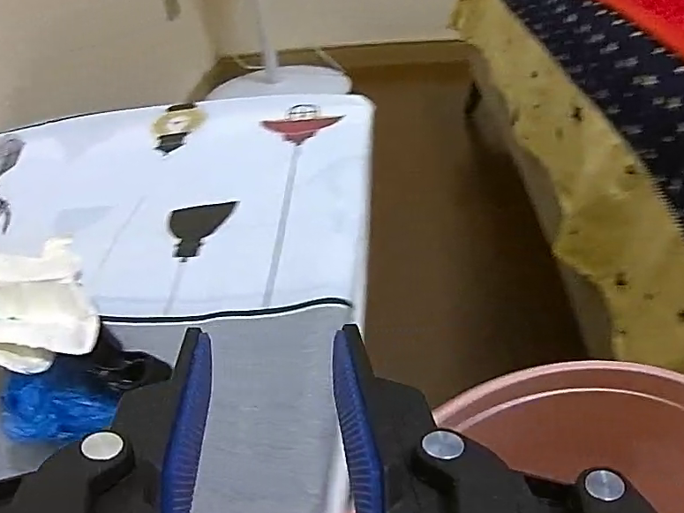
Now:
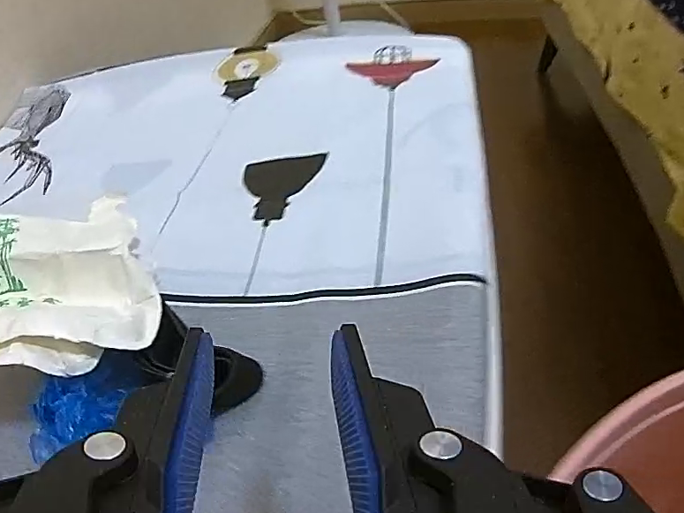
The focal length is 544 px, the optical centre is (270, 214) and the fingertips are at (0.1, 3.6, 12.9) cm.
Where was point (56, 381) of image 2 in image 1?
[19, 377]
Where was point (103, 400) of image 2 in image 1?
[57, 391]
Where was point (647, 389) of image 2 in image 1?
[478, 387]
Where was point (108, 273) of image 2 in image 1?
[58, 297]
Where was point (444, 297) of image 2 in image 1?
[313, 317]
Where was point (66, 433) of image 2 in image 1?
[28, 415]
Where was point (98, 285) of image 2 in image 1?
[50, 307]
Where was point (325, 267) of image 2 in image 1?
[226, 294]
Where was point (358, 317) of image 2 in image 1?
[248, 331]
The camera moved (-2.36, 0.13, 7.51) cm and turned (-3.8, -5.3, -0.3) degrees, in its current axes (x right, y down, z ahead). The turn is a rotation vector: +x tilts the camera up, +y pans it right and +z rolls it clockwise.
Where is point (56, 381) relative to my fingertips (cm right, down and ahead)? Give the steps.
In image 1: (19, 377)
Lens distortion: too large to triangulate
Depth: about 19.9 cm
Right of the camera: about -8.6 cm
Down from the camera: about 6.7 cm
Offset = (right, down, depth) - fingertips = (-8.6, 6.7, 19.9) - (0.1, 3.6, 12.9) = (-8.7, 3.1, 7.0) cm
Between the fingers? no
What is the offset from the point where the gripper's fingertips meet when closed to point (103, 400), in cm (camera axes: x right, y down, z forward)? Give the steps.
In image 1: (57, 391)
Lens distortion: too large to triangulate
Depth: about 19.6 cm
Right of the camera: about -6.5 cm
Down from the camera: about 7.2 cm
Offset = (right, down, depth) - fingertips = (-6.5, 7.2, 19.6) - (0.1, 3.6, 12.9) = (-6.6, 3.6, 6.7) cm
Between the fingers? no
